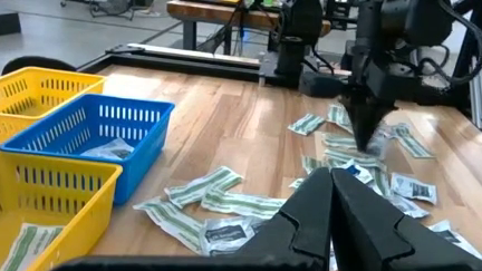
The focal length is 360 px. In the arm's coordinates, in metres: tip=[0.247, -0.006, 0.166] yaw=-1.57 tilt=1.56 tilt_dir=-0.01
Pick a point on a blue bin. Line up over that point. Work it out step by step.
Blue bin: at (99, 118)
Going straight down, the gripper lands: below the picture
Gap right in the picture ~ -0.243 m
Gap up in the picture ~ 0.331 m
Picture right, in the arm's axes = (cos(yaw), sin(yaw)) = (cos(-1.57), sin(-1.57)) = (0.001, -1.000)
Picture up, in the arm's axes = (-sin(yaw), cos(yaw)) = (1.000, 0.001)
Move = gap right * picture right + gap up * picture up = -0.243 * (0.001, -1.000) + 0.331 * (1.000, 0.001) = (0.331, 0.243) m
Target = tip + move = (0.247, -0.006) + (0.331, 0.243) = (0.578, 0.237) m
Distance to move = sqrt(0.331**2 + 0.243**2) = 0.411 m
Lined up before moving (within 0.02 m)? 0.411 >= 0.02, so no
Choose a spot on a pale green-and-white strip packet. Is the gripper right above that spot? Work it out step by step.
Pale green-and-white strip packet: at (184, 195)
Going straight down, the gripper lands: below the picture
Gap right in the picture ~ -0.108 m
Gap up in the picture ~ 0.233 m
Picture right, in the arm's axes = (cos(yaw), sin(yaw)) = (cos(-1.57), sin(-1.57)) = (0.001, -1.000)
Picture up, in the arm's axes = (-sin(yaw), cos(yaw)) = (1.000, 0.001)
Move = gap right * picture right + gap up * picture up = -0.108 * (0.001, -1.000) + 0.233 * (1.000, 0.001) = (0.233, 0.108) m
Target = tip + move = (0.247, -0.006) + (0.233, 0.108) = (0.480, 0.102) m
Distance to move = sqrt(0.233**2 + 0.108**2) = 0.257 m
Lined up (within 0.02 m)? 0.257 >= 0.02, so no
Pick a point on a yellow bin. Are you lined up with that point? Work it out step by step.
Yellow bin: at (12, 190)
Going straight down, the gripper lands: below the picture
Gap right in the picture ~ -0.245 m
Gap up in the picture ~ 0.181 m
Picture right, in the arm's axes = (cos(yaw), sin(yaw)) = (cos(-1.57), sin(-1.57)) = (0.001, -1.000)
Picture up, in the arm's axes = (-sin(yaw), cos(yaw)) = (1.000, 0.001)
Move = gap right * picture right + gap up * picture up = -0.245 * (0.001, -1.000) + 0.181 * (1.000, 0.001) = (0.181, 0.245) m
Target = tip + move = (0.247, -0.006) + (0.181, 0.245) = (0.428, 0.239) m
Distance to move = sqrt(0.181**2 + 0.245**2) = 0.305 m
Lined up (within 0.02 m)? 0.305 >= 0.02, so no
